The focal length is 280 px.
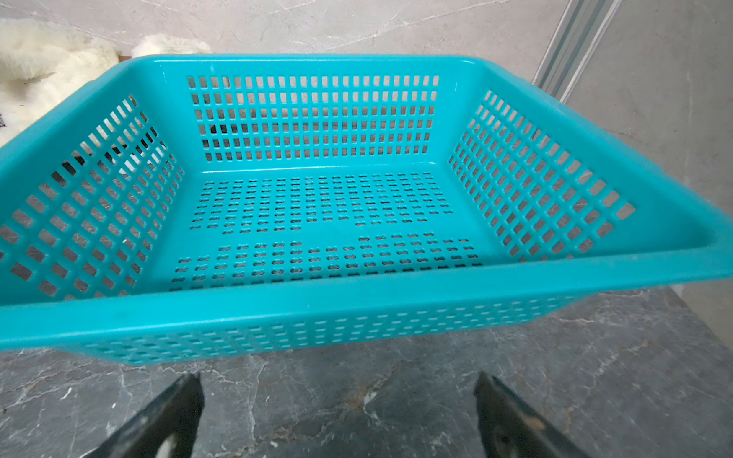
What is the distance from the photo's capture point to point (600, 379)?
0.636ft

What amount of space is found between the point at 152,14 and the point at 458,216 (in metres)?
0.416

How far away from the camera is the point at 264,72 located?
0.818 feet

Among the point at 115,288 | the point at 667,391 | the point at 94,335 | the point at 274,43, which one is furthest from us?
the point at 274,43

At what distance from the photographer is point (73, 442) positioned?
13.6 centimetres

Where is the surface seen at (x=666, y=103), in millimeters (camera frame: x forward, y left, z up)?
(345, -332, 130)

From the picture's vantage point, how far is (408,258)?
0.763ft

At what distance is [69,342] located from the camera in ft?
0.266

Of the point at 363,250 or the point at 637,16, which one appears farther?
the point at 637,16

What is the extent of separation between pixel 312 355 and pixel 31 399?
0.528ft

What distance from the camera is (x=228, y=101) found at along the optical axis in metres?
0.264

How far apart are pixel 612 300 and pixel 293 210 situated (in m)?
0.267

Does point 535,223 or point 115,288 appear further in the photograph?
point 535,223

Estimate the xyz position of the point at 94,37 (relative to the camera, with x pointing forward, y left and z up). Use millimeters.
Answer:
(257, 273, 179)

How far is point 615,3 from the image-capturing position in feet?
1.160

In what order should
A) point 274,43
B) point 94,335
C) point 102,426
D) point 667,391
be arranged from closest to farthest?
1. point 94,335
2. point 102,426
3. point 667,391
4. point 274,43

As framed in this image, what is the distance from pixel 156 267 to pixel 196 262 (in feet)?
0.094

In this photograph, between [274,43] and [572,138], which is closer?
[572,138]

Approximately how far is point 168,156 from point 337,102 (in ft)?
0.548

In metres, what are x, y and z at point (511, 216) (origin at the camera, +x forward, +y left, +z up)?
(0.246, -0.119, 0.009)

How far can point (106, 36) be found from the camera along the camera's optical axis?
1.062ft

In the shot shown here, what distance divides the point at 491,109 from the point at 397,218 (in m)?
0.122

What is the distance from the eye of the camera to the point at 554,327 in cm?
21.3
